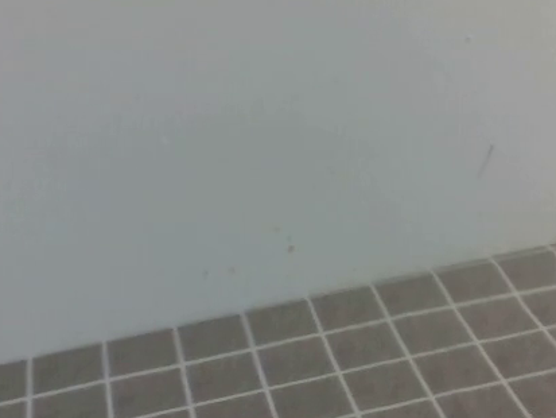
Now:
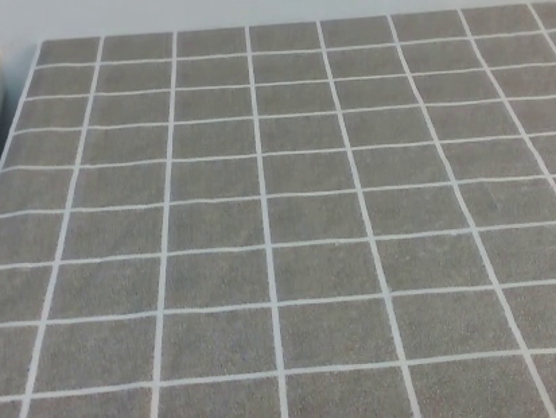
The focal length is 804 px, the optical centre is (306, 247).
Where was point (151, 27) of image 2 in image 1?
[5, 356]
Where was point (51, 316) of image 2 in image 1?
out of view
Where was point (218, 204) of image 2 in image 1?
out of view
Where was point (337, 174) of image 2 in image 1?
out of view
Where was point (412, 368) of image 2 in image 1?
out of view
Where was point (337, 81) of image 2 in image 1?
[199, 407]
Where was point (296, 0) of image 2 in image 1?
[152, 312]
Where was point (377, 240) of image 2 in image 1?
out of view
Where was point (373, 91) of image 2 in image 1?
[236, 416]
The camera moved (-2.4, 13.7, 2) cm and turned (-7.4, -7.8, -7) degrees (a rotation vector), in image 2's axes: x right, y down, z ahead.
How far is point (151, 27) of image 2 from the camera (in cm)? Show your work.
Match in image 1: (5, 356)
Lens distortion: small
With the camera's turn undone = (5, 356) rotated by (7.4, 7.8, 7) degrees = (122, 220)
Shift in y = 220 - 27 = 193 px
Pixels from centre = 220 - 247 = -27 px
Depth = (focal length · move down - pixels from centre · move ahead) / shift = (804 · 13.7 - (-27) · 2) / 193 = (11014.8 - (-54)) / 193 = 11068.8 / 193 = 57.4 cm
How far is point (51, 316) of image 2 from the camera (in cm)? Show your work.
Match in image 1: out of view, so can't triangulate
Depth by eye ≈ 36.2 cm
